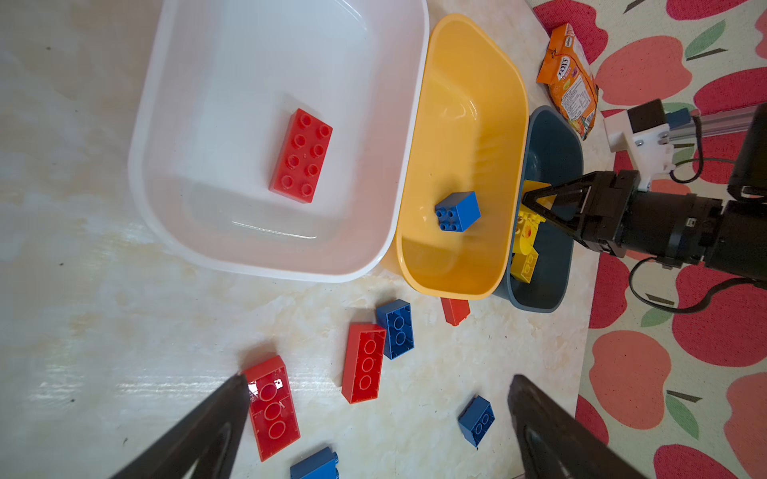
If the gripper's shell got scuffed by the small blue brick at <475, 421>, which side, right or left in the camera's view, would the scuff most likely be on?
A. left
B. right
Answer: B. right
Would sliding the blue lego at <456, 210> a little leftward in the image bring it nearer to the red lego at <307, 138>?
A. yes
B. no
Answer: A. yes
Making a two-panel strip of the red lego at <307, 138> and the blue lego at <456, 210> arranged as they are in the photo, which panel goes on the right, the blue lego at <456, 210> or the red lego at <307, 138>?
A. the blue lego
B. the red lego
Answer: A. the blue lego
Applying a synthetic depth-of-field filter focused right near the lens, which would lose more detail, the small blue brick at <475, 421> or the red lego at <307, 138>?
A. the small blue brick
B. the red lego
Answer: A. the small blue brick
